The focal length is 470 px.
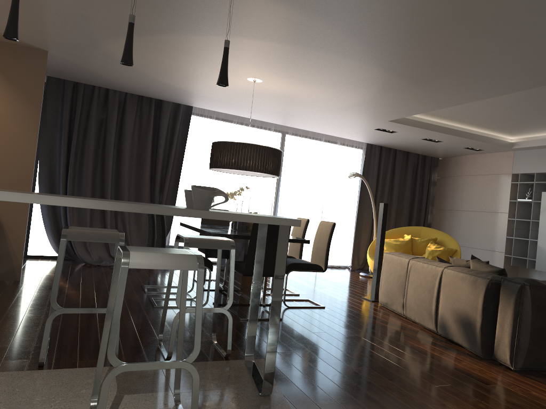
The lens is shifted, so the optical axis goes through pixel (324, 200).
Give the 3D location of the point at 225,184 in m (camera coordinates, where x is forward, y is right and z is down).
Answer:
(8.02, -1.69, -0.26)

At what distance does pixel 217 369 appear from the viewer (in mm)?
2949

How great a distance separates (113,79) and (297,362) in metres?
4.67

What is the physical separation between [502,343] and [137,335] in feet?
9.13

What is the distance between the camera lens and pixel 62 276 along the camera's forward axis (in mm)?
5527

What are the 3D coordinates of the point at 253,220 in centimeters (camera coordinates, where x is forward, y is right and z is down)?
(253, -38, 11)

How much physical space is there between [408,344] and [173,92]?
459cm

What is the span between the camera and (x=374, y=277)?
611cm

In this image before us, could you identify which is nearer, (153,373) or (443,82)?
(153,373)

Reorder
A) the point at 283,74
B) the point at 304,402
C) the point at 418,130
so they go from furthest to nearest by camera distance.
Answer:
1. the point at 418,130
2. the point at 283,74
3. the point at 304,402

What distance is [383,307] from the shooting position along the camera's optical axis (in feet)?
18.7

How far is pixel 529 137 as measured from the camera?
7864 mm

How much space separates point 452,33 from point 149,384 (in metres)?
3.13

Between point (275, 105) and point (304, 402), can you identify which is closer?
point (304, 402)

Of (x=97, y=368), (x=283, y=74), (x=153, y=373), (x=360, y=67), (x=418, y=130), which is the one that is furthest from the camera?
(x=418, y=130)

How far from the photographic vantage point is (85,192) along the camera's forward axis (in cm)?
664

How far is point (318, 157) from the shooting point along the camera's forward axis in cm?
903

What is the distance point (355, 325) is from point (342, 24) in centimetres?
274

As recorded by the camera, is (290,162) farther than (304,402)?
Yes

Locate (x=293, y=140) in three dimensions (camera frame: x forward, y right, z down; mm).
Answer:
(8748, -578, -1101)

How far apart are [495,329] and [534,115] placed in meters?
3.72

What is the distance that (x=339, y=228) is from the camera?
9408 millimetres

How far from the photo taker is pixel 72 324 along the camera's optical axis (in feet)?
11.8
